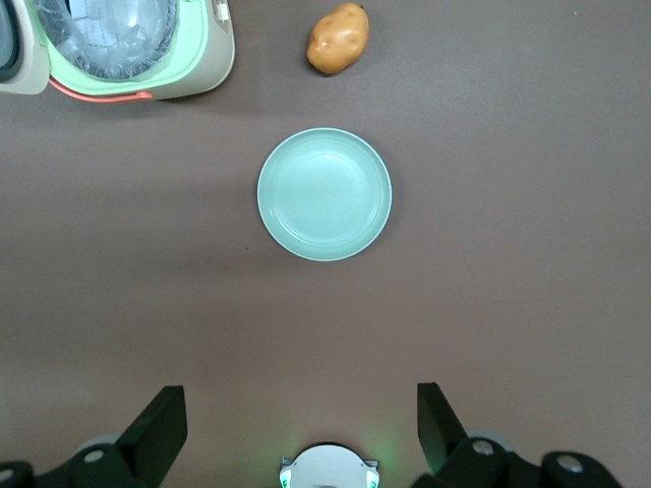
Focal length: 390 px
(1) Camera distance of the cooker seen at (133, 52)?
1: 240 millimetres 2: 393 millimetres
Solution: 2
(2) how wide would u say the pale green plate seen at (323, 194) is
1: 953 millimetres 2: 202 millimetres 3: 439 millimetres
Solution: 2
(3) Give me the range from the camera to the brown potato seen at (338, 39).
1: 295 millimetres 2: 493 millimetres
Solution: 2
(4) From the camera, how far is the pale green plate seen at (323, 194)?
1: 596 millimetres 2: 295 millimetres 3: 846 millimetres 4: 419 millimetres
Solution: 1
